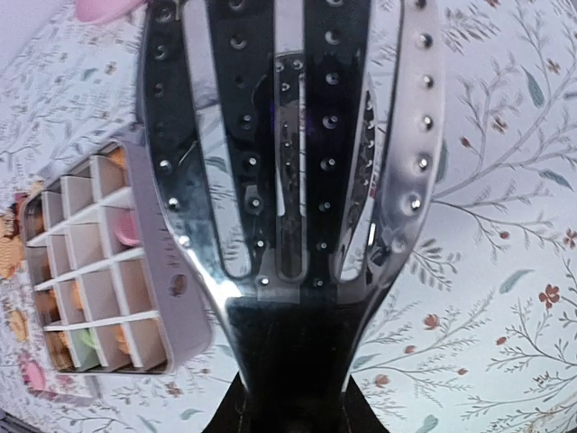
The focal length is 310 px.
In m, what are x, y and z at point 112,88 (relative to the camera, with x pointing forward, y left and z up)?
(0.282, 0.197, 0.139)

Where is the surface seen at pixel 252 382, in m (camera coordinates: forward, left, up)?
(0.066, 0.009, -0.040)

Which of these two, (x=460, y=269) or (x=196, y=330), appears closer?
(x=460, y=269)

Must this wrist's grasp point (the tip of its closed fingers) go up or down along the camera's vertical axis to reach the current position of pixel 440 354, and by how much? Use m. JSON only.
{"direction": "down", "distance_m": 0.048}

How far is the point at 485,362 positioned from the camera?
0.579ft

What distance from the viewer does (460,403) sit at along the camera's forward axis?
17.8 centimetres

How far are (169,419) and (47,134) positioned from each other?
382mm

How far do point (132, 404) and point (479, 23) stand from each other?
492 millimetres

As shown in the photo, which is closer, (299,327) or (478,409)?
(299,327)

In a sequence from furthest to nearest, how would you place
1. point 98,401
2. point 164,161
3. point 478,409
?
point 98,401 → point 478,409 → point 164,161

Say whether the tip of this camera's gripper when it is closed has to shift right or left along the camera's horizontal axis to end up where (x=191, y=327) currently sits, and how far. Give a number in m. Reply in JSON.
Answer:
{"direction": "left", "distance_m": 0.074}

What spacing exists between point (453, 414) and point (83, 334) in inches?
12.67

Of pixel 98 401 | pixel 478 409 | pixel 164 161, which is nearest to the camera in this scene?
pixel 164 161

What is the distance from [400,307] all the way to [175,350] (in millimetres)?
157

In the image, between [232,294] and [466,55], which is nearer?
[232,294]

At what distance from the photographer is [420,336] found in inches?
7.55

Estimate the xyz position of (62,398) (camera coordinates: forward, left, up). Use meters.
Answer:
(0.279, 0.301, -0.243)

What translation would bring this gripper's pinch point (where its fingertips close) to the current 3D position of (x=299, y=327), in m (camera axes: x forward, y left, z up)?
(-0.028, -0.001, 0.027)

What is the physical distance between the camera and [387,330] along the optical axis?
198mm

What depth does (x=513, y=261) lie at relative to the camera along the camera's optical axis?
0.18 metres

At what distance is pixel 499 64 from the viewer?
7.20 inches

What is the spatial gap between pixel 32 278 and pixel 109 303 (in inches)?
4.34

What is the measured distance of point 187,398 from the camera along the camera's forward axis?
0.780 feet

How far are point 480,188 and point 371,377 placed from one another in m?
0.16

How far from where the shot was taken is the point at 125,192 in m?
0.20

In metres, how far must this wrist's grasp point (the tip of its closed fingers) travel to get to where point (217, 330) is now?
0.16

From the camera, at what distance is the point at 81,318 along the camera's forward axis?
0.23 meters
